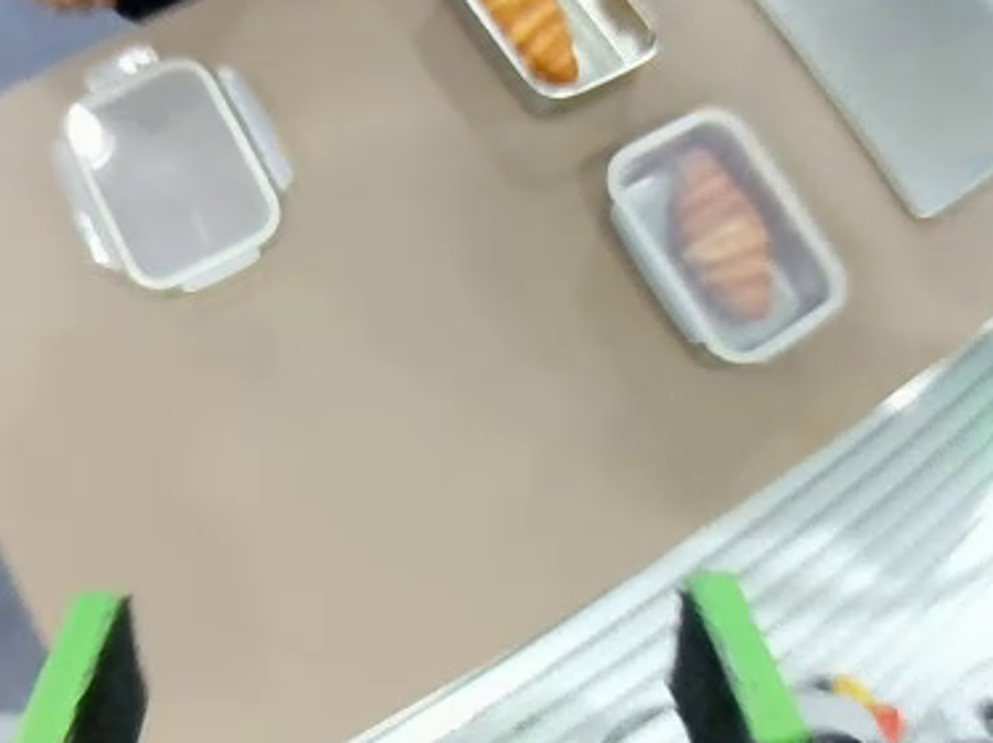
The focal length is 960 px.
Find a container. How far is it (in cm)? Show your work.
Pixel: (649, 165)
Opposite edges: (651, 132), (792, 344)
Span in the image = √((792 − 651)² + (344 − 132)²) = 255 px
True span ≈ 19.7 cm
Distance from the camera = focal length × true span ÷ span in the image = 960 × 19.7 ÷ 255 = 74.2 cm
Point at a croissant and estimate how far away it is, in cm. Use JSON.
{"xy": [519, 1], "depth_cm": 76.1}
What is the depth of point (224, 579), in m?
0.672
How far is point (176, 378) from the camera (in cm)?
71.0
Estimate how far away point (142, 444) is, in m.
0.695
